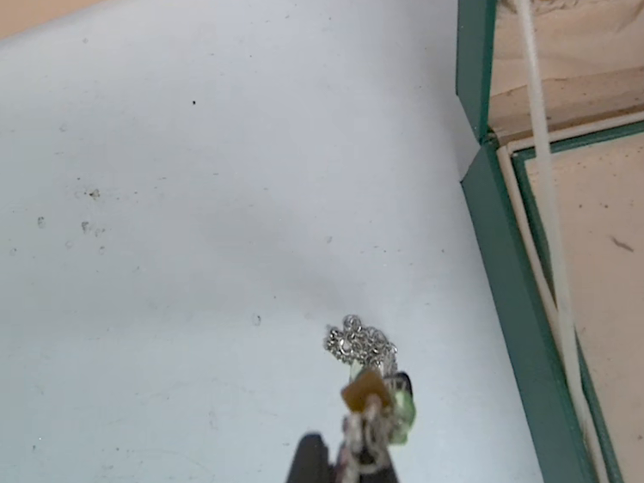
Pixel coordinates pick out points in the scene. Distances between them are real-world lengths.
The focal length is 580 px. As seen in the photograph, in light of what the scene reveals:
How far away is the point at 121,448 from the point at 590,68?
244mm

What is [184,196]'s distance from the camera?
0.926 feet

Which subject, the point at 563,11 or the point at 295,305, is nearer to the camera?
the point at 563,11

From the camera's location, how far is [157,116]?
0.289 meters

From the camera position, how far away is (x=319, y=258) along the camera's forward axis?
273 mm

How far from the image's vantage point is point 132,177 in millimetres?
285

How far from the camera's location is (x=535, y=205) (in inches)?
8.29

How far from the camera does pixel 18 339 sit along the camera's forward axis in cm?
27.8

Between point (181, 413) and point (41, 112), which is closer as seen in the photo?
point (181, 413)

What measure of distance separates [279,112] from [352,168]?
0.045 meters

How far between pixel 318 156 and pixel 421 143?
0.051 meters

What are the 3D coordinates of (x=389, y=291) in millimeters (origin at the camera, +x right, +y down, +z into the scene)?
(31, 19, 268)

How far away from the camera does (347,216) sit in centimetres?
27.4

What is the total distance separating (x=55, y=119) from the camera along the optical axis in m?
0.293

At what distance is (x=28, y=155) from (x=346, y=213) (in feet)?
0.526

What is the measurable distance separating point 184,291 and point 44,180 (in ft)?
0.292

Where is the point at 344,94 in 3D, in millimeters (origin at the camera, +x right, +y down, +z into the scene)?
(11, -71, 284)

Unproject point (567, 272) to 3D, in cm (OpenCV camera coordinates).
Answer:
(9.3, 0.9, 22.1)

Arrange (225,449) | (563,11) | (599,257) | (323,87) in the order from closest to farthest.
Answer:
(563,11), (599,257), (225,449), (323,87)

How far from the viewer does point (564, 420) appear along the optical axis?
0.671 ft

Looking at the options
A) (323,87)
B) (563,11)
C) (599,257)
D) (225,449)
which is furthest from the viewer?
(323,87)

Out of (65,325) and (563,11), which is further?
(65,325)

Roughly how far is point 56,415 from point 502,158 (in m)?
0.214
